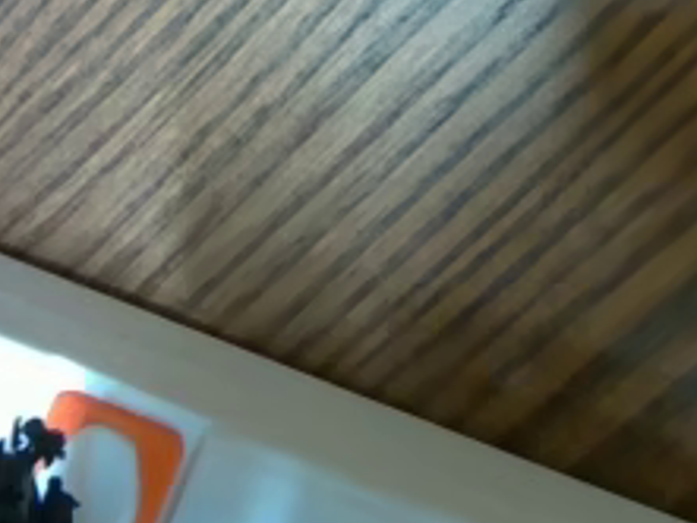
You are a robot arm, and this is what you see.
Q1. Can you tell if the spot at pixel (x=64, y=67) is closer to the camera than the spot at pixel (x=480, y=505)? Yes or no?
A1. No.

Q2. Does the spot at pixel (x=376, y=373) sit beyond the 20 cm mark from the camera? Yes or no?
A2. No.

Q3. Depth reading at the spot at pixel (x=430, y=382)? Answer in centimetres. Reply in plain English.
A3. Somewhere near 12.6 cm.

